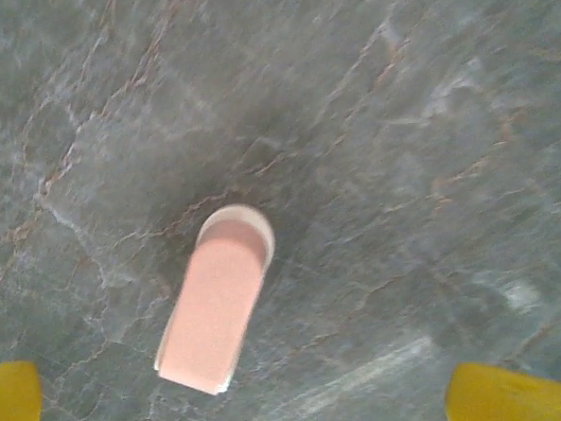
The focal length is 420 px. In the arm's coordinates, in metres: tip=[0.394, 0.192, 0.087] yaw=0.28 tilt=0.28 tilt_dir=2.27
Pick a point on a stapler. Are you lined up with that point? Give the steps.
Stapler: at (217, 299)
Going straight down, the gripper lands at: (256, 322)
Error right in the picture ≈ -0.012 m
Error up in the picture ≈ 0.006 m
Picture right, in the arm's axes = (cos(yaw), sin(yaw)) = (cos(0.28), sin(0.28)) = (0.961, 0.276)
Picture up, in the arm's axes = (-sin(yaw), cos(yaw)) = (-0.276, 0.961)
Move = error right · picture right + error up · picture up = -0.012 · (0.961, 0.276) + 0.006 · (-0.276, 0.961) = (-0.013, 0.002) m
New position = tip + move = (0.394, 0.192) + (-0.013, 0.002) = (0.381, 0.194) m
Distance to move = √((-0.013)² + 0.002²) = 0.013 m
Lined up (within 0.02 m)? 0.013 < 0.02, so yes
